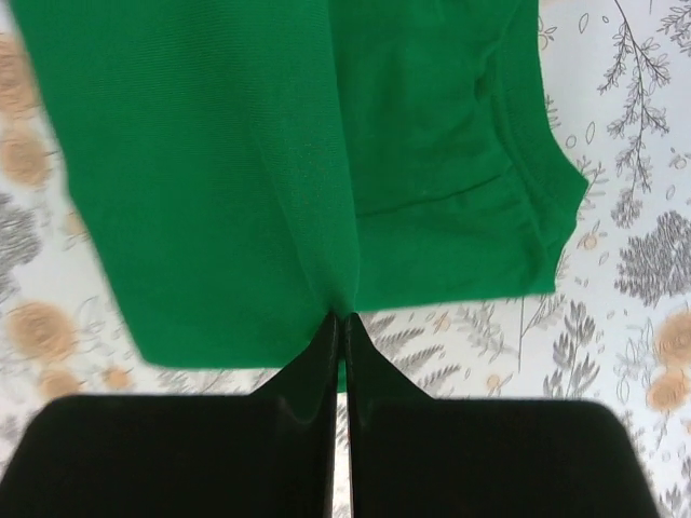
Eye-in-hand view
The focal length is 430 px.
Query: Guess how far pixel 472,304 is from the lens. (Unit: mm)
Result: ~263 mm.
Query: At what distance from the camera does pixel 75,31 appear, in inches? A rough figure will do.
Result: ~7 in.
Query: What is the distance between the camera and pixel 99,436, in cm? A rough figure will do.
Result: ~3 cm.
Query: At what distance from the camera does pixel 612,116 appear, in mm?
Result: ~229 mm.
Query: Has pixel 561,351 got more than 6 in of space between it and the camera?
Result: Yes.
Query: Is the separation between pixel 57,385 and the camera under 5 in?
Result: No.
